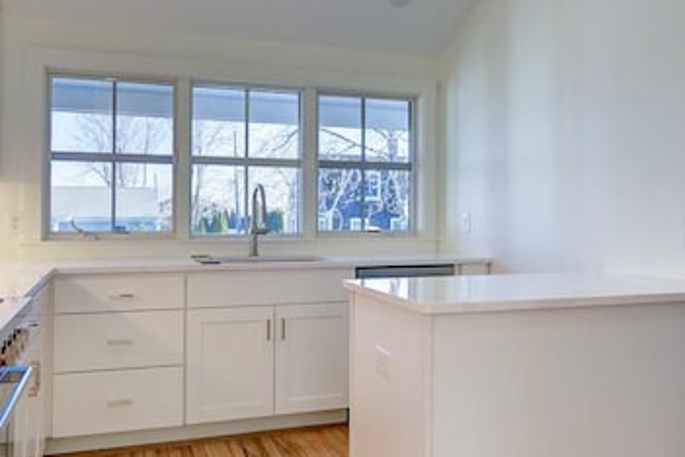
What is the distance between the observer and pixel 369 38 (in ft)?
12.7

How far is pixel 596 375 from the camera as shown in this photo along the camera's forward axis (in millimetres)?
2016

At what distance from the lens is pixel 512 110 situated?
3.42m

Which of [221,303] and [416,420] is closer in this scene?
[416,420]

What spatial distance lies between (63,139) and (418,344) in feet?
8.20

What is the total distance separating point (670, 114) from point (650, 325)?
893mm

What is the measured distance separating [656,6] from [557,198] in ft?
3.21

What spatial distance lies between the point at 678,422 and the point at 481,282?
77cm

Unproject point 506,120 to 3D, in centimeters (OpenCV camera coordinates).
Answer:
(92, -61, 348)

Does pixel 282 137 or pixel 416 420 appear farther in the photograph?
pixel 282 137

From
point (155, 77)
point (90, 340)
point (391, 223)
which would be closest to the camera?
point (90, 340)

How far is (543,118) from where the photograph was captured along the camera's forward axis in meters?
3.19

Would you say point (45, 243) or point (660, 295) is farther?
point (45, 243)

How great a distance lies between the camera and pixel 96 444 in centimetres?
300

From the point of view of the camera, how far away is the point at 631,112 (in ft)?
8.65

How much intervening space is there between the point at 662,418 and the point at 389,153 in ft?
8.14

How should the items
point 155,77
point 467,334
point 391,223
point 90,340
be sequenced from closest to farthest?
point 467,334
point 90,340
point 155,77
point 391,223

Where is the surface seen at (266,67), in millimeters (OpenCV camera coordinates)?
(-469, -993, 3748)

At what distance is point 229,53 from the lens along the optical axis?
3673 millimetres

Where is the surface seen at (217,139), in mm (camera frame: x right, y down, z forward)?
(-759, -544, 3723)

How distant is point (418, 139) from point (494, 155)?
73cm

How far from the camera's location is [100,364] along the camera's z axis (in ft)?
9.59

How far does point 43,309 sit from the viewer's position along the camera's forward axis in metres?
2.68
